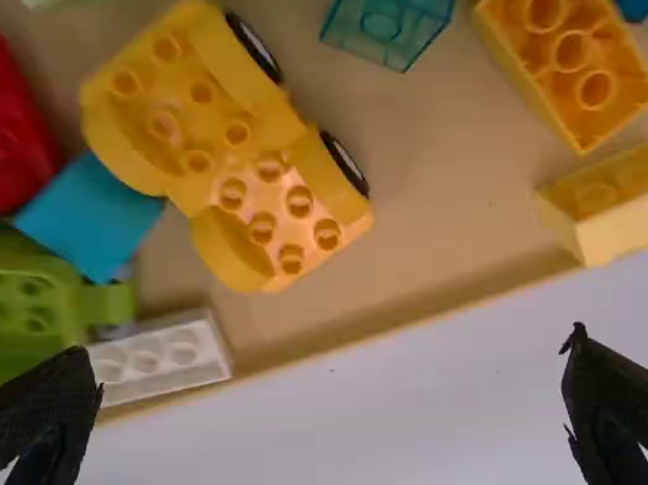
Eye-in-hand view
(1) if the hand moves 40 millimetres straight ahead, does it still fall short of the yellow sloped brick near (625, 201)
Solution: Yes
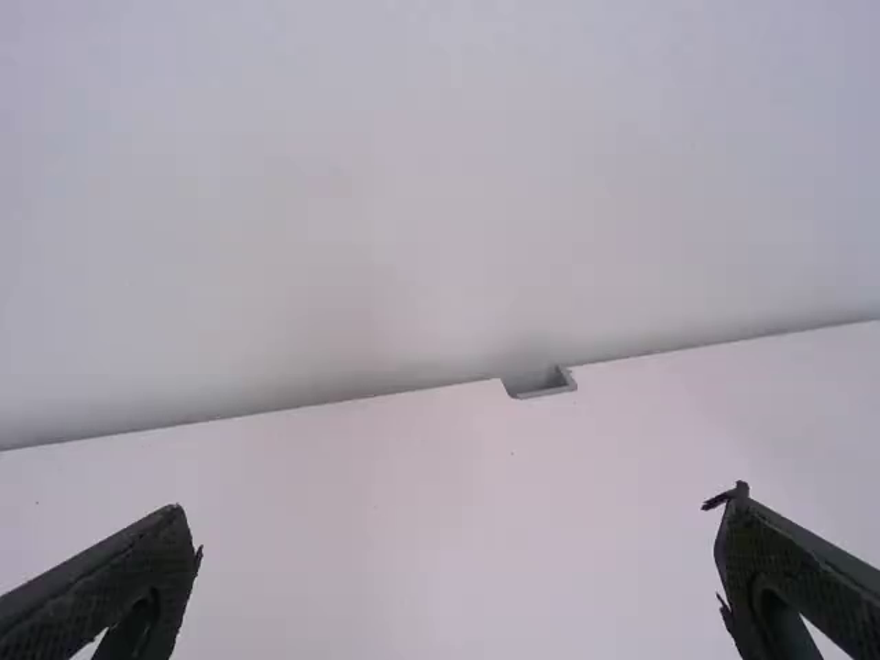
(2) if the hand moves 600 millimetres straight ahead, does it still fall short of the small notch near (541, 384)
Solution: No
